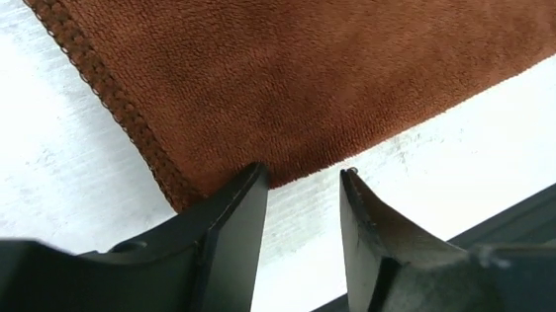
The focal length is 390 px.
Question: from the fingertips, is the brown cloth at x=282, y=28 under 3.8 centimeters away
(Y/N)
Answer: N

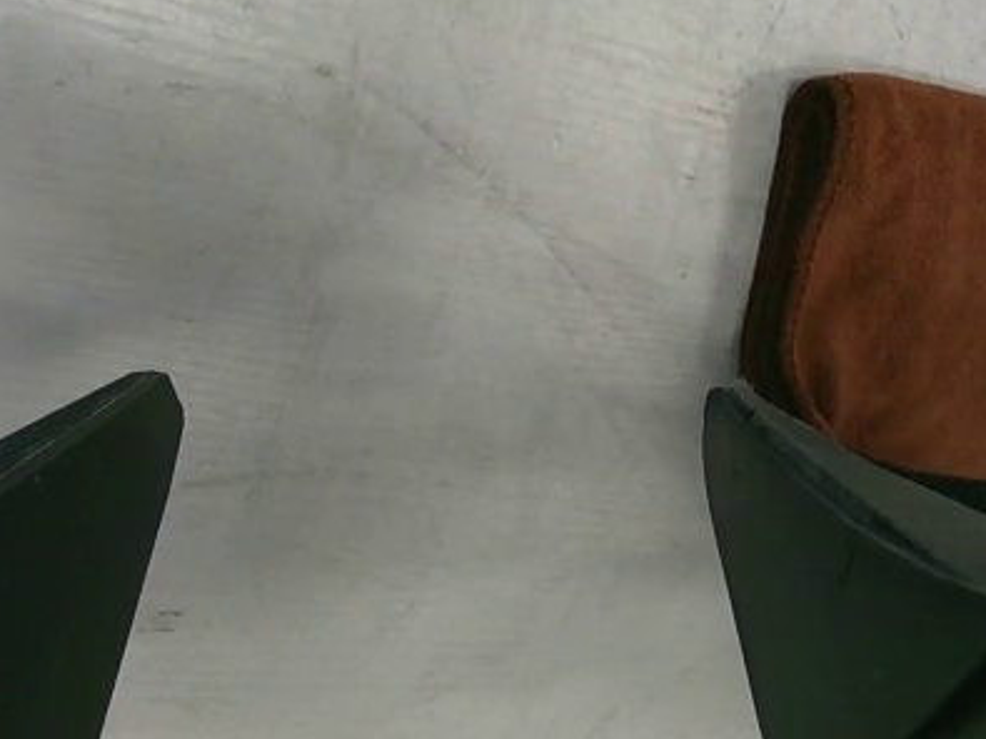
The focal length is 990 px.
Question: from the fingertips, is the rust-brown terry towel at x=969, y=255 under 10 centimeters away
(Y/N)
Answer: N

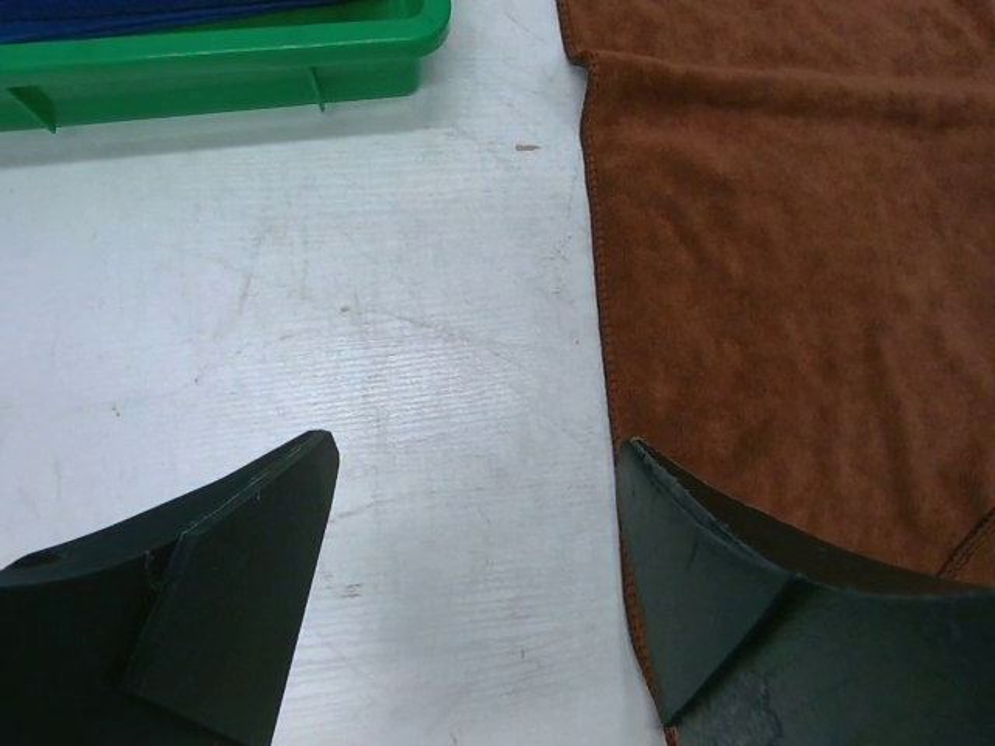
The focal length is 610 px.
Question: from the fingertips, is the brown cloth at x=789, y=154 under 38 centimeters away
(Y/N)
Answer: Y

